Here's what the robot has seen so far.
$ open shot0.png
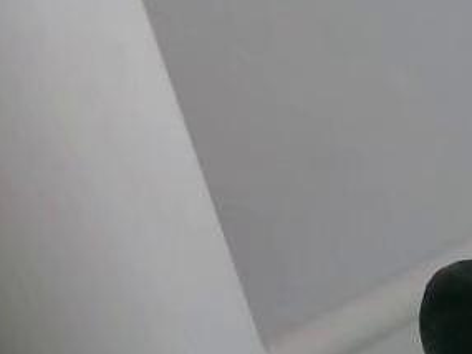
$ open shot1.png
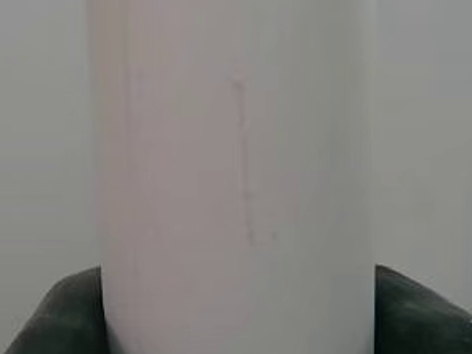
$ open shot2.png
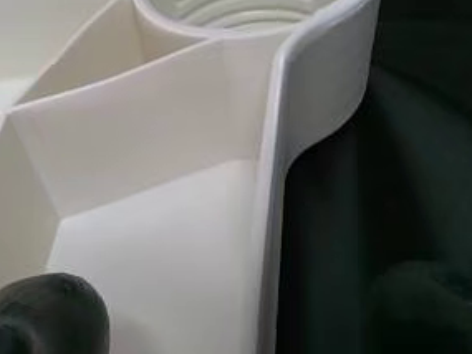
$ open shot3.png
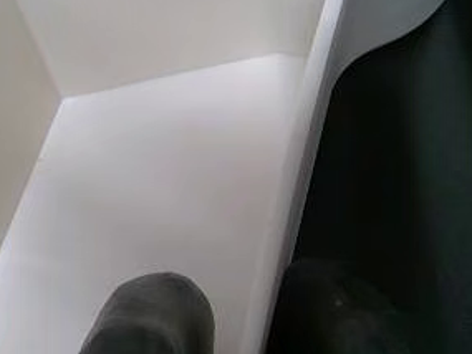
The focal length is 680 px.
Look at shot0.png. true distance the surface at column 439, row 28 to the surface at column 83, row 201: 528 millimetres
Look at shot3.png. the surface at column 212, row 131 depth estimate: 155 millimetres
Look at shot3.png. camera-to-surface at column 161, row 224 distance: 143 millimetres
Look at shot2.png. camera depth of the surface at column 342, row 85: 153 millimetres
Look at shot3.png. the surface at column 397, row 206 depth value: 135 millimetres
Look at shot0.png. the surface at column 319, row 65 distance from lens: 537 millimetres
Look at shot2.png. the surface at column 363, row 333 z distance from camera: 115 millimetres
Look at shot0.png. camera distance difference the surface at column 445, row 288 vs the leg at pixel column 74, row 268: 35 millimetres
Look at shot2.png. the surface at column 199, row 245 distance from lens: 142 millimetres
